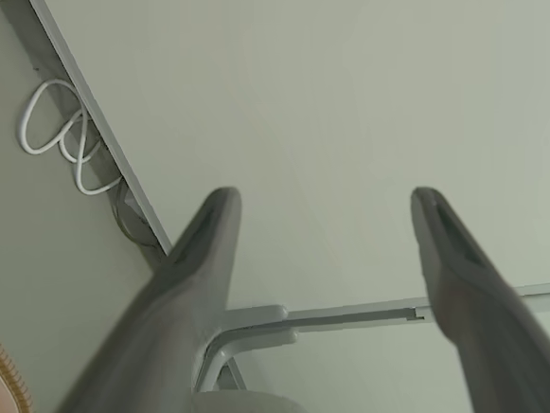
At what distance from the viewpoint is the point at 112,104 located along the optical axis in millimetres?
726

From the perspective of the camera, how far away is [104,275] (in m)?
0.830

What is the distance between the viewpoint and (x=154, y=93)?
0.703 metres

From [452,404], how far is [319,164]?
2.322 feet

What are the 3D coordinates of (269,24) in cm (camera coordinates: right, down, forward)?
(-0.9, -24.4, 61.1)

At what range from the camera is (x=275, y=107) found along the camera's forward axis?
0.683 meters

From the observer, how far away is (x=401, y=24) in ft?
1.902

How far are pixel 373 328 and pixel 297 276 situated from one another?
0.687 ft

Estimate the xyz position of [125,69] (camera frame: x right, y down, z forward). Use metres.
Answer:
(-0.214, -0.198, 0.688)

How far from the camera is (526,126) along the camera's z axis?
631 millimetres

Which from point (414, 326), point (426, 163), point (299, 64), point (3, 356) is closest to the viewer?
point (3, 356)

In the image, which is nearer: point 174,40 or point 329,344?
point 174,40

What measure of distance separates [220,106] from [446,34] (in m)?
0.338

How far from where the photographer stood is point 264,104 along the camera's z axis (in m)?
0.684

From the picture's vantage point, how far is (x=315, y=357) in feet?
3.404

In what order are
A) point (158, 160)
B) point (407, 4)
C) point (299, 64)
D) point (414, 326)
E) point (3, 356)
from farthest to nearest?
point (414, 326) → point (158, 160) → point (299, 64) → point (407, 4) → point (3, 356)

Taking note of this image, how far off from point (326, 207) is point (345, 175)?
7.3 centimetres

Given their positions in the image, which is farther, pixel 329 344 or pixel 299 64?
pixel 329 344

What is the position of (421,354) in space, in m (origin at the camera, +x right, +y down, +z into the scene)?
(0.309, 0.314, 0.977)

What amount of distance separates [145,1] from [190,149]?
226 millimetres

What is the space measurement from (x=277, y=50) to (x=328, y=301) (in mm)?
499

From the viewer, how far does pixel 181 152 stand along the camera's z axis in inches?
29.89

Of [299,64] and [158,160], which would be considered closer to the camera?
[299,64]
